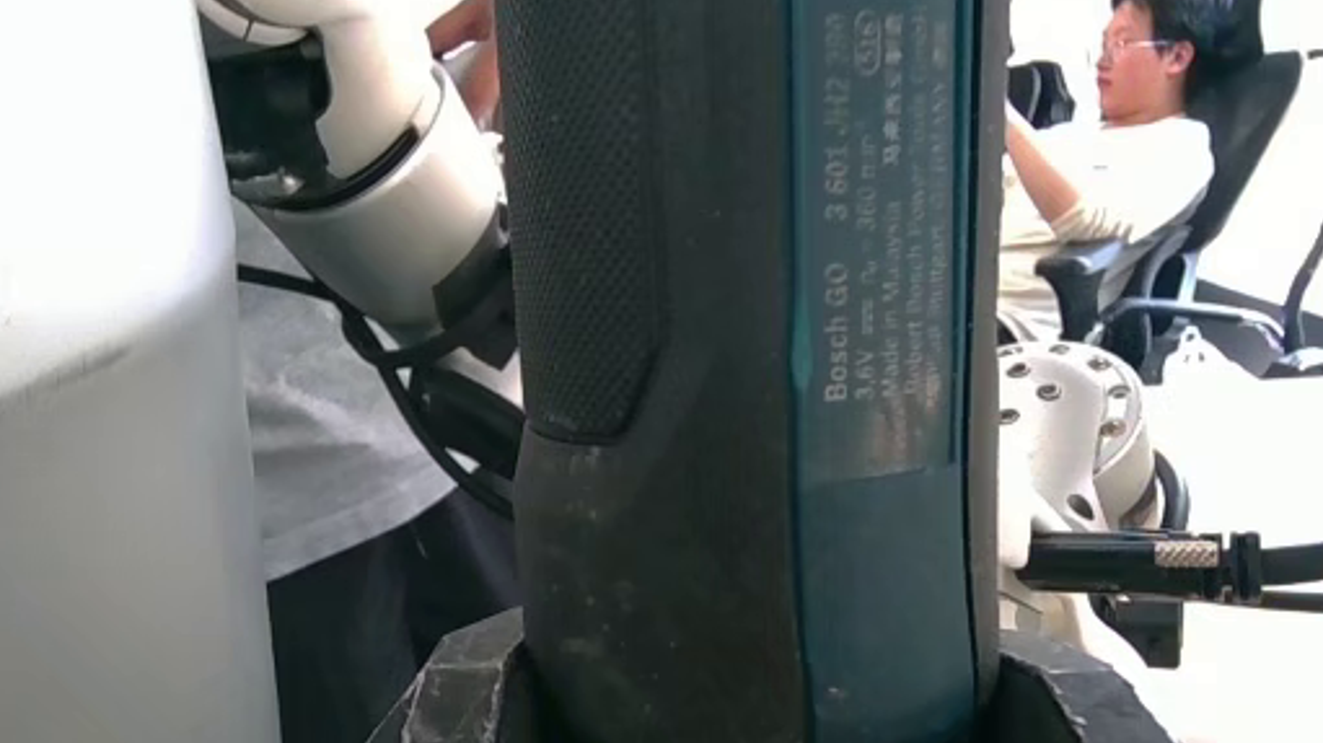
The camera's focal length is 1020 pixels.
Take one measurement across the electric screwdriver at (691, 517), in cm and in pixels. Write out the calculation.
Actual size ≈ 3.5 cm
Edges: (519, 517), (992, 517)
Apparent size = 992 - 519 = 473 px
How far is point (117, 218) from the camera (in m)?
0.144
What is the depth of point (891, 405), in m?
0.067
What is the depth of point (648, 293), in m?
0.065
